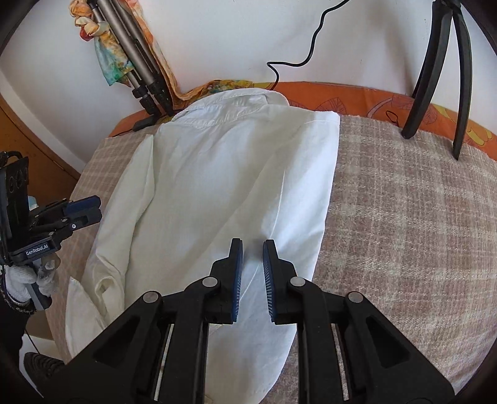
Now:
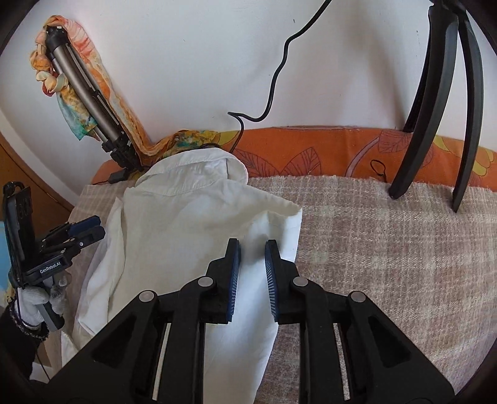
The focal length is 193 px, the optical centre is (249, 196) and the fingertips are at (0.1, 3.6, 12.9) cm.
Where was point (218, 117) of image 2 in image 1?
[254, 69]
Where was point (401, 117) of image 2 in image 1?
[410, 86]
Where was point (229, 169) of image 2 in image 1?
[270, 102]
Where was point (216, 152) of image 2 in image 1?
[258, 89]
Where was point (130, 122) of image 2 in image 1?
[167, 69]
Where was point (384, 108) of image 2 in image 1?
[396, 78]
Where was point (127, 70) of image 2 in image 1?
[172, 23]
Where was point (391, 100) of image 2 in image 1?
[402, 72]
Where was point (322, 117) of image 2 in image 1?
[346, 77]
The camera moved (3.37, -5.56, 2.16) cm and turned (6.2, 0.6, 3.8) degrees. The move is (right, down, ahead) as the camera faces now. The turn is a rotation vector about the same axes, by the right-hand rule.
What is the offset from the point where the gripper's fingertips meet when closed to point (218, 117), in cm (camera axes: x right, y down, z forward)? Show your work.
In image 1: (254, 69)
Lens distortion: too large to triangulate
Estimated depth ≈ 23.3 cm
Right of the camera ≈ -4.1 cm
Down from the camera ≈ -10.2 cm
From the fingertips = (right, down, depth) - fingertips = (-4.1, -10.2, 23.3) - (0.1, 3.6, 12.9) = (-4.2, -13.8, 10.4) cm
Between the fingers? no
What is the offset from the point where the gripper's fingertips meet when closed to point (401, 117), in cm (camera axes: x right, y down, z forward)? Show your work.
In image 1: (410, 86)
Lens distortion: too large to triangulate
Estimated depth ≈ 15.2 cm
Right of the camera ≈ 17.0 cm
Down from the camera ≈ -8.9 cm
From the fingertips = (right, down, depth) - fingertips = (17.0, -8.9, 15.2) - (0.1, 3.6, 12.9) = (16.9, -12.5, 2.3) cm
Between the fingers? no
